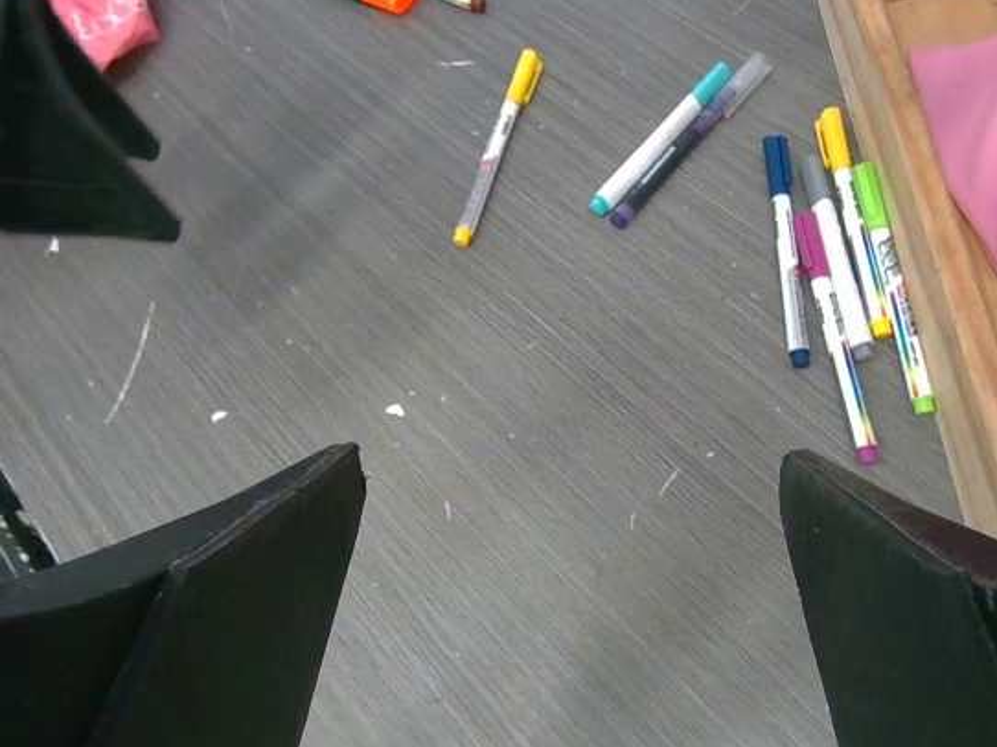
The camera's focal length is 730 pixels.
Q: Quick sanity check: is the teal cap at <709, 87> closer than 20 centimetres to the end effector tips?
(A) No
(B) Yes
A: A
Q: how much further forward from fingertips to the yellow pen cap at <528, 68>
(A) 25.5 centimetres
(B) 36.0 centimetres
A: B
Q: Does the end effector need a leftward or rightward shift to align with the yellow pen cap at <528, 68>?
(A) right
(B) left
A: B
